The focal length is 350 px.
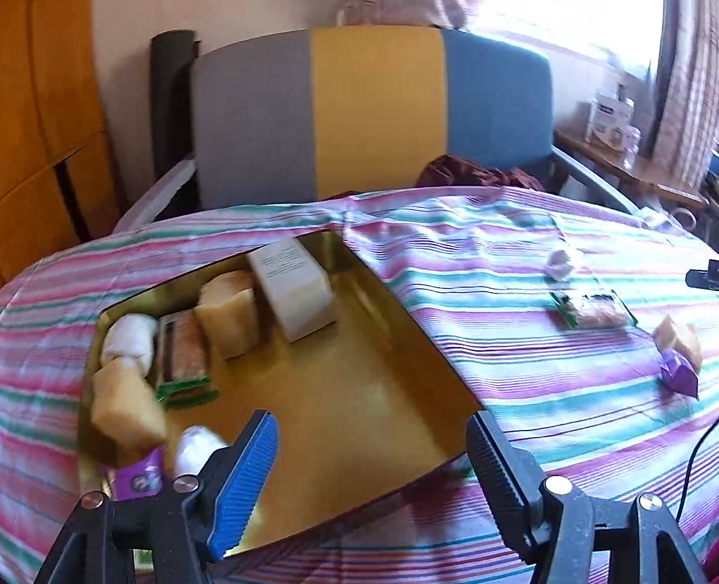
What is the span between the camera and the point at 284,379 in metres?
0.286

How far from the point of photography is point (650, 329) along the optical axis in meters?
0.318

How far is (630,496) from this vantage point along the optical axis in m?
0.171

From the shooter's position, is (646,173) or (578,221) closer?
(578,221)

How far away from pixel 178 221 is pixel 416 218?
37.9 centimetres

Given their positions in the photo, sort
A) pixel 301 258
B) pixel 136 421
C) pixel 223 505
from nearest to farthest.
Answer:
pixel 223 505
pixel 136 421
pixel 301 258

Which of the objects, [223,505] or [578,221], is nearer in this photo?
[223,505]

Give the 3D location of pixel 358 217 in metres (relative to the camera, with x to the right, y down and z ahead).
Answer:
(-0.002, -0.110, 0.501)

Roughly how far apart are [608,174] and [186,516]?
1.300m

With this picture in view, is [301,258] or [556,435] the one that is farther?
[301,258]

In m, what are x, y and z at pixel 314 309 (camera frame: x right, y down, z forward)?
(-0.038, 0.015, 0.294)

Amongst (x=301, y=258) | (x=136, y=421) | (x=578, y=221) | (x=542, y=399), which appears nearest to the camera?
(x=136, y=421)

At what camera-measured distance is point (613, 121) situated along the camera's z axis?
91.1cm

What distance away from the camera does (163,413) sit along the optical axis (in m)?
0.253

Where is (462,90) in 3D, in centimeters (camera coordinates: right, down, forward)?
(29.2, -59.7, 85.4)

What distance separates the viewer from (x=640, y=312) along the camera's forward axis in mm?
345

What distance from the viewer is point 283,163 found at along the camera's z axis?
942 mm

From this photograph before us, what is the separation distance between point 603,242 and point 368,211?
1.333 ft

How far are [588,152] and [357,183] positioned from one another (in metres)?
0.829

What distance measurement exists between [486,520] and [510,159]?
3.380ft

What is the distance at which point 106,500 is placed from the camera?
0.058m

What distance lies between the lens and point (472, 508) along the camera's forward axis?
7.42 inches

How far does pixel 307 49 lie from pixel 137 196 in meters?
0.920
